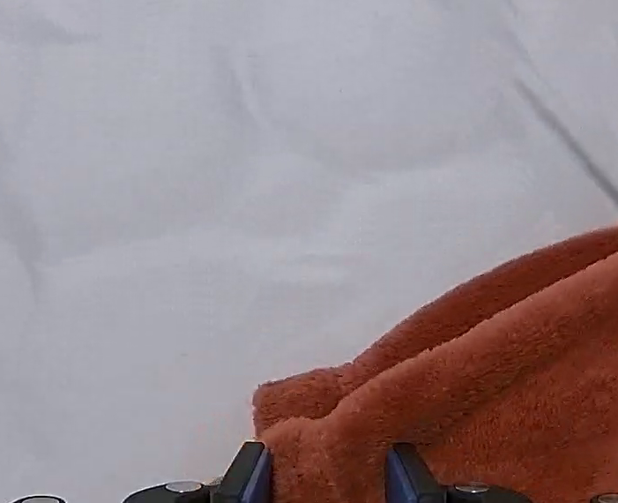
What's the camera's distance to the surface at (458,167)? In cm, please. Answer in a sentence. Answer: The surface at (458,167) appears at a camera distance of 24.7 centimetres.
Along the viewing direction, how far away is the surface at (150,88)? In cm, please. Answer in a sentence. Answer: The distance between the lens and the surface at (150,88) is 26.6 centimetres.
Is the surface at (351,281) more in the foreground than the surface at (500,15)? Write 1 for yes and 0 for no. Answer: 1
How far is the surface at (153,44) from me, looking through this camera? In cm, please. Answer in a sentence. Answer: Measured from the camera, the surface at (153,44) is 27.7 centimetres away.
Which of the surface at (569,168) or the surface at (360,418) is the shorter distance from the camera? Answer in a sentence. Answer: Of the surface at (569,168) and the surface at (360,418), the one in front from the camera's view is the surface at (360,418).
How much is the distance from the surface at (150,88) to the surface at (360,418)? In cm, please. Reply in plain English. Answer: Straight-line distance, the surface at (150,88) to the surface at (360,418): 18.3 centimetres.
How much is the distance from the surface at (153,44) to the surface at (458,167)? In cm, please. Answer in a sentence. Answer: distance from the surface at (153,44) to the surface at (458,167) is roughly 14.3 centimetres
